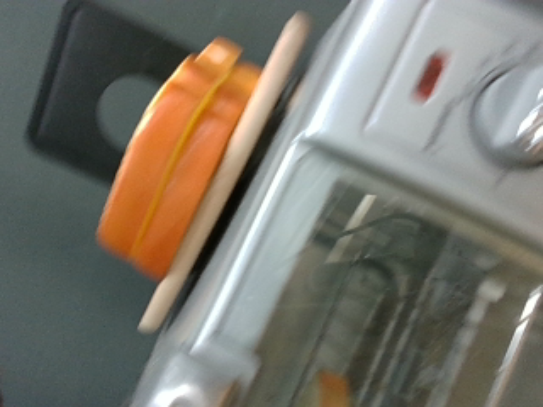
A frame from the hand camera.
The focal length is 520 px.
* **more distant of the spot at 275,39 / the spot at 491,206:** The spot at 275,39
* **sensor-to-spot at 469,358 distance:** 20.7 cm
* **camera depth of the spot at 102,143:** 38.0 cm
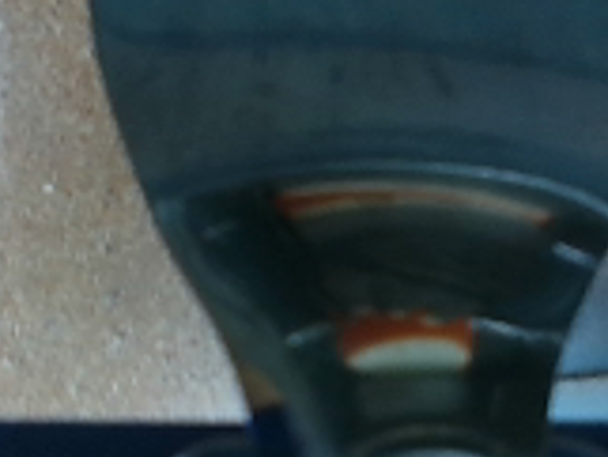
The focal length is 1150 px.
* **sensor-to-spot at 118,236 distance:** 25.0 cm
* **camera depth of the spot at 58,387:** 25.2 cm
